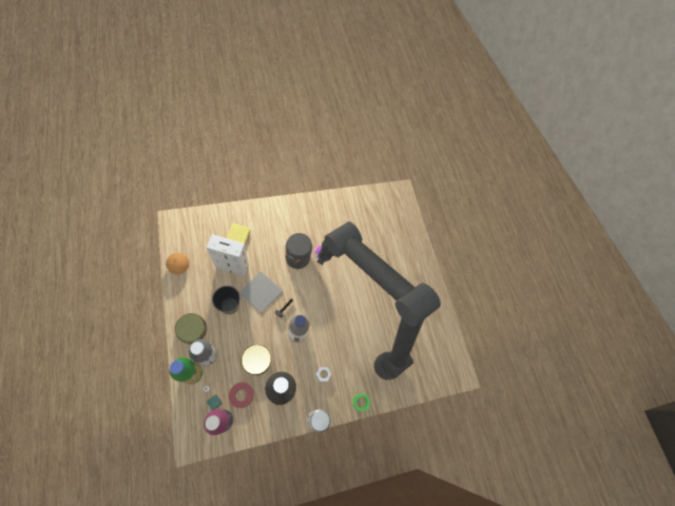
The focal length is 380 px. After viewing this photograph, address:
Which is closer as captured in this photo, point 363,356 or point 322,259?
point 322,259

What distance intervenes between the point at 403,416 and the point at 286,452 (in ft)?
2.035

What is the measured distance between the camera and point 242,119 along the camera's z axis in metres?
2.566

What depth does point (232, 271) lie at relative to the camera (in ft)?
3.901

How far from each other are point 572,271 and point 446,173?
1032 mm

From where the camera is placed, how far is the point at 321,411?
963 mm

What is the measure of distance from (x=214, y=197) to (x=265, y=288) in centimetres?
132.1

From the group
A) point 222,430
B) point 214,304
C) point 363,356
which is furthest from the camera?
point 363,356

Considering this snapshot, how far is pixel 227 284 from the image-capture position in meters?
1.188

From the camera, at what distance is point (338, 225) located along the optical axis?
131.9cm

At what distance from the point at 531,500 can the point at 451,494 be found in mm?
858

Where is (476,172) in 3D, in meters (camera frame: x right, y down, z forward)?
(0.972, -0.565, 2.674)

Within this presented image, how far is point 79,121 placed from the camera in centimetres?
238.7

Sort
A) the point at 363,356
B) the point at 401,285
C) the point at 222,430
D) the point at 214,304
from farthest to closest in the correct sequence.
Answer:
the point at 363,356, the point at 214,304, the point at 222,430, the point at 401,285

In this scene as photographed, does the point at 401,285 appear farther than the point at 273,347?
No

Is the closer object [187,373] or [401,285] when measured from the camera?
[401,285]

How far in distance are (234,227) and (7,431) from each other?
155.4 cm

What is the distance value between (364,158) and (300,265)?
1.571 meters

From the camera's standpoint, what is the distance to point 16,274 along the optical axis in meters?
1.994

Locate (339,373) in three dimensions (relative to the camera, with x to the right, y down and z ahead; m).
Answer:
(0.005, 0.358, 1.133)

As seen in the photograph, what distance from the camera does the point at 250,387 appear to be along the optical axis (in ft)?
3.502

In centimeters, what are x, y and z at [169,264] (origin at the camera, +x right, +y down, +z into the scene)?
(-49.8, 3.3, 112.9)

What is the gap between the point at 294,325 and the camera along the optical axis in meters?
1.015
